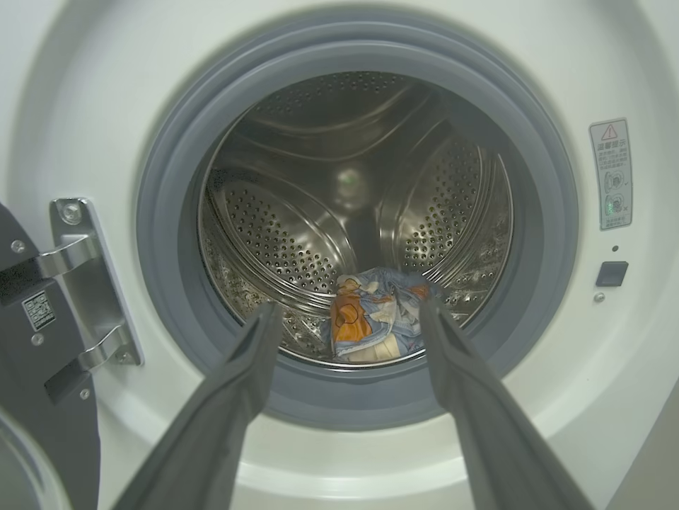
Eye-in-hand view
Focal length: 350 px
How far is the steel drum near x=304, y=234 away from the clothes near x=368, y=329? Answer in a sentence.
The real-world distance between the steel drum near x=304, y=234 and the clothes near x=368, y=329 is approximately 20.3 centimeters.
How far is the metal hinge near x=85, y=283 away from the spot at pixel x=235, y=67? Answer in a sentence.
The real-world distance between the metal hinge near x=85, y=283 and the spot at pixel x=235, y=67 is approximately 17.1 centimeters.
How far is the spot at pixel x=142, y=431 away from the spot at pixel x=650, y=251? Answer in a sentence.
The real-world distance between the spot at pixel x=142, y=431 and the spot at pixel x=650, y=251 is approximately 42.8 centimeters.
